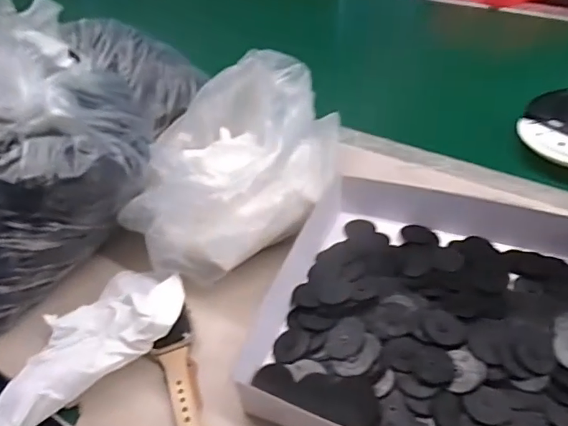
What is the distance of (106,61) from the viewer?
0.55 meters

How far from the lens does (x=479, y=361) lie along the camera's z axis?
297mm

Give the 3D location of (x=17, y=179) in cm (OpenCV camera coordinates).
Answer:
(-17.7, -2.1, 32.9)

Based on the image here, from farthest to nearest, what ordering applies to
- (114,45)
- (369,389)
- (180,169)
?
(114,45)
(180,169)
(369,389)

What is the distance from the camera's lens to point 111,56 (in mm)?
559

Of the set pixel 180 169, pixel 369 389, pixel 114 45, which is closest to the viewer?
pixel 369 389

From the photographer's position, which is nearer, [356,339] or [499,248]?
[356,339]

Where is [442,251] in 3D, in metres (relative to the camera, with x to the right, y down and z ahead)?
(0.125, 0.031, 0.383)

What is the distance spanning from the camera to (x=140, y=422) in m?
0.30

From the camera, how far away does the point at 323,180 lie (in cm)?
41.5

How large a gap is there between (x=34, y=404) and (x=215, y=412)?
11.3 cm

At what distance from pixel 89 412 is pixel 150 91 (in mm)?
356

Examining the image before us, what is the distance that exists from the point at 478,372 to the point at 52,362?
27.9 cm

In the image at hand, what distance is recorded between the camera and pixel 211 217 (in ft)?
1.18

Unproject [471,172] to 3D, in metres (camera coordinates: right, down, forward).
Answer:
(0.180, -0.037, 0.469)

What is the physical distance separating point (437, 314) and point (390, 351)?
1.78 inches

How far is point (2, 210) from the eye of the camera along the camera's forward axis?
1.129 feet

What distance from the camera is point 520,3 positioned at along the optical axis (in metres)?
0.78

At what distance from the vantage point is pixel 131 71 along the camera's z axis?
0.56m

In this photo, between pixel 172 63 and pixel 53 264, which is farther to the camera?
pixel 172 63

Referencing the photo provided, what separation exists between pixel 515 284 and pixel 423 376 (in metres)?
0.12

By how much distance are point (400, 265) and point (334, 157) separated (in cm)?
13.3

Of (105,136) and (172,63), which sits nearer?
(105,136)
